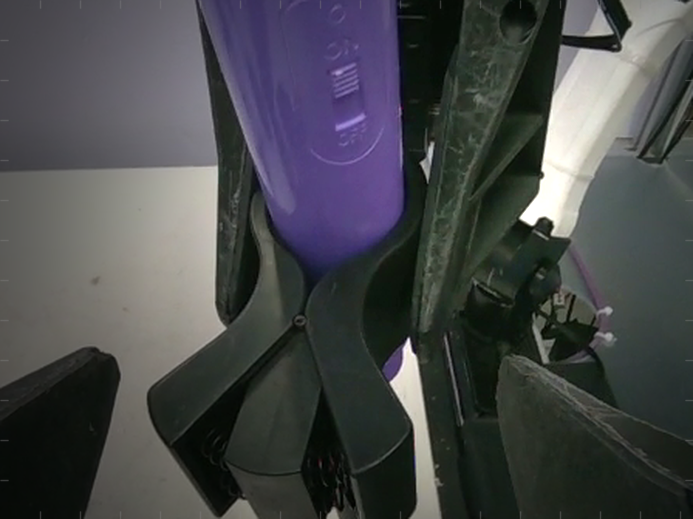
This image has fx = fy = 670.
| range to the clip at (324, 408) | 13.1 centimeters |
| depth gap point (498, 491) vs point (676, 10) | 7.4 centimeters |
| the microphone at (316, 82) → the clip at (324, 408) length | 6.2 centimeters |
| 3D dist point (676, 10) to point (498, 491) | 37.8 centimeters |
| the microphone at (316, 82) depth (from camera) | 11.8 centimeters |
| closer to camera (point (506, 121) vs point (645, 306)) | point (506, 121) |
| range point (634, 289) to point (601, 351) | 9.7 centimeters |
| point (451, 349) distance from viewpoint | 63.4 centimeters |
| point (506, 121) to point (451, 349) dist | 47.2 centimeters |
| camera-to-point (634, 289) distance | 69.4 centimeters |
